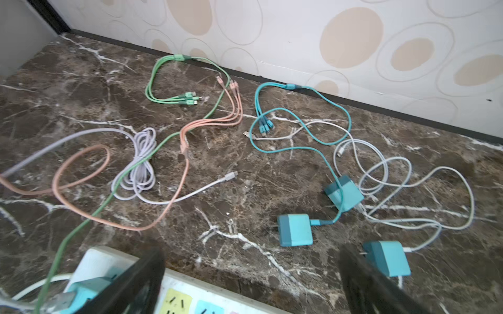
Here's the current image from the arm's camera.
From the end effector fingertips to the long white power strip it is 0.25 m.
